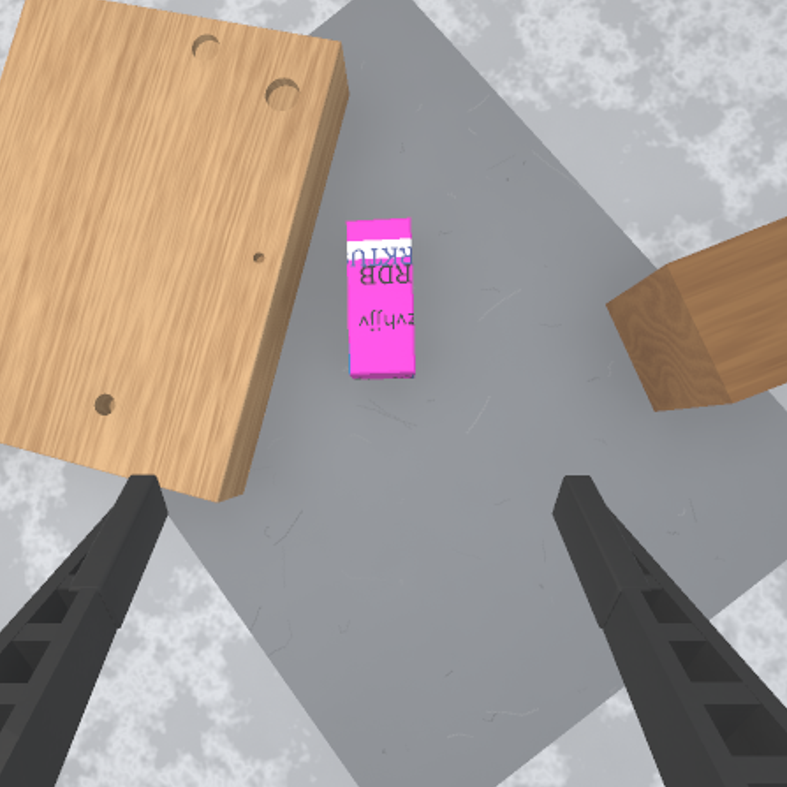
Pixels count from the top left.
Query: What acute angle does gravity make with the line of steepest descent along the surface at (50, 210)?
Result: 90 deg
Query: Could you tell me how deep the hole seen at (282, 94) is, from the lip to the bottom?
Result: 5 millimetres
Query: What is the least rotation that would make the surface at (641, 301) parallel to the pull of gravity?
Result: 0 deg
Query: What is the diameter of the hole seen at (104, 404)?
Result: 9 millimetres
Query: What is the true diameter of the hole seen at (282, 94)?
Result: 15 millimetres
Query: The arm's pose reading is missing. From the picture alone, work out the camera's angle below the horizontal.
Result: 85 deg
